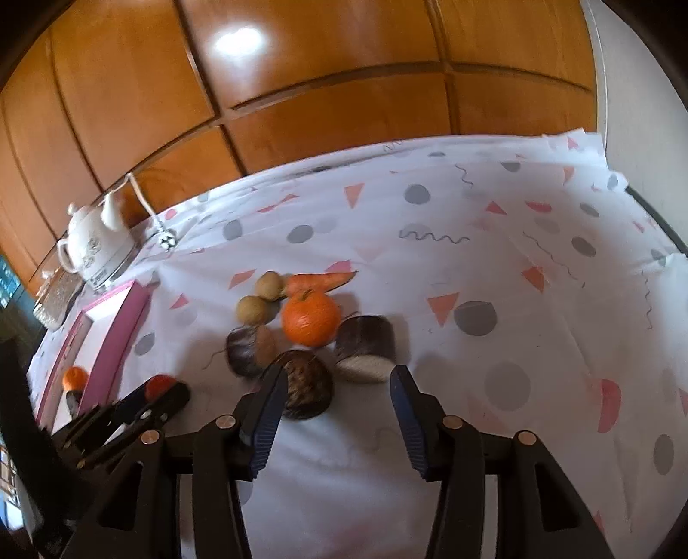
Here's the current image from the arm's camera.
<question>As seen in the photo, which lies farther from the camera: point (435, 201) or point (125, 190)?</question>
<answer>point (125, 190)</answer>
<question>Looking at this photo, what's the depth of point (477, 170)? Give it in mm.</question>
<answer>253mm</answer>
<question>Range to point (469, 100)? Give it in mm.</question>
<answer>305mm</answer>
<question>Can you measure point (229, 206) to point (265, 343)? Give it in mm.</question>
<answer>332mm</answer>
